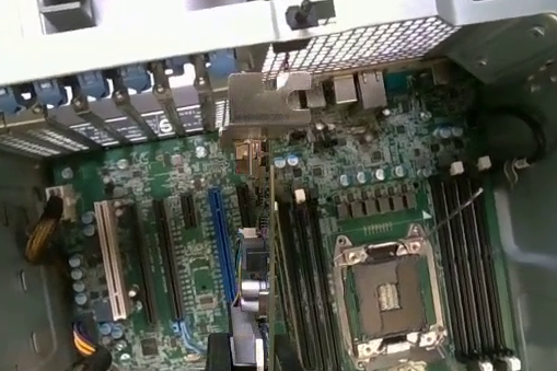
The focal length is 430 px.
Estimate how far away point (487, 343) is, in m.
0.316
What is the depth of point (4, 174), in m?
0.261
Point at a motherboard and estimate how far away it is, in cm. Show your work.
Location: (391, 291)
Opposite edges: (71, 307), (499, 243)
Span in the image = sqrt((499 - 71)^2 + (307 - 243)^2) = 433 px
Physical span: about 32.4 cm
Distance from the camera = focal length * physical span / span in the image = 430 * 32.4 / 433 = 32.2 cm
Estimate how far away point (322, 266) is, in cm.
31.8
